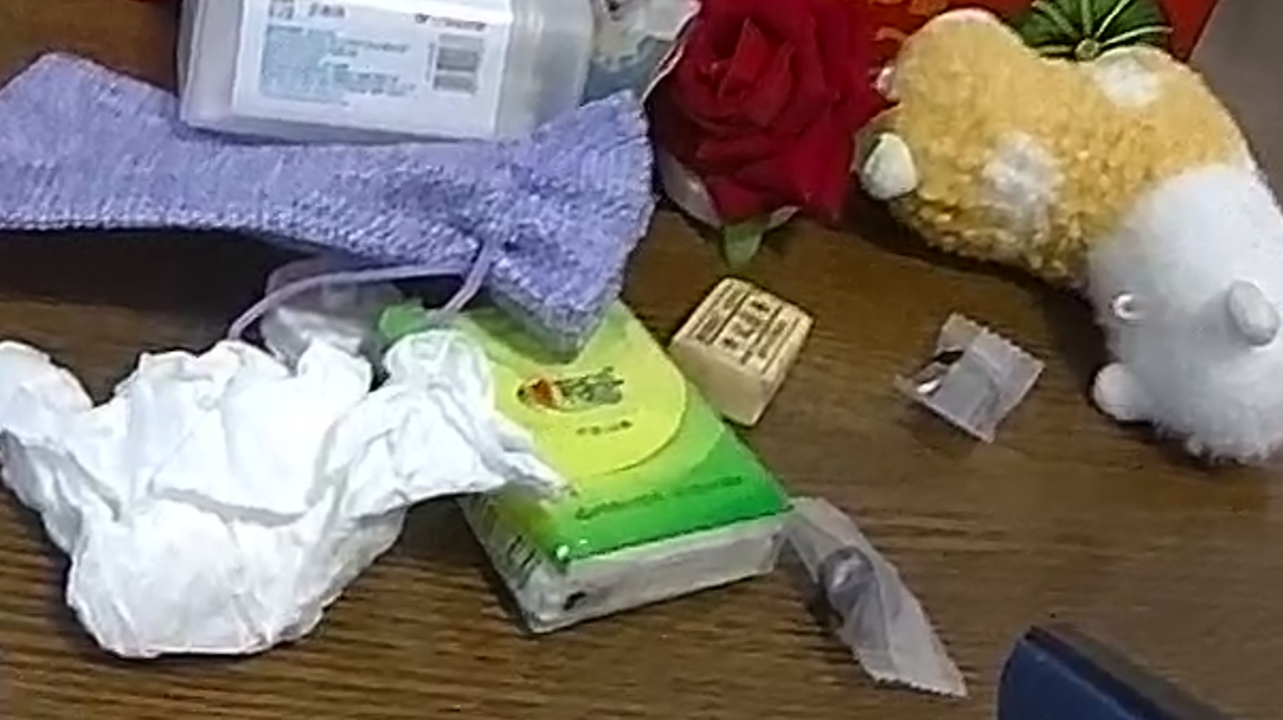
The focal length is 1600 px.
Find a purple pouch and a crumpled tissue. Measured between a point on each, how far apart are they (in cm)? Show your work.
Purple pouch: at (271, 177), depth ≈ 27.6 cm
Crumpled tissue: at (229, 486), depth ≈ 22.5 cm
Difference across the image ≈ 4.7 cm
Depth difference = 27.6 - 22.5 = 5.1 cm
Distance = √(difference across the image² + depth difference²) = √(4.7² + 5.1²) = 6.9 cm
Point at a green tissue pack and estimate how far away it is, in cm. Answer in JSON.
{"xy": [612, 465], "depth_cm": 26.5}
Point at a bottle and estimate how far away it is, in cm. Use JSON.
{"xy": [378, 28], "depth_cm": 32.9}
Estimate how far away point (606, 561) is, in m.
0.25
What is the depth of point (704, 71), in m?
0.36
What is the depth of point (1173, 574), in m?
0.32
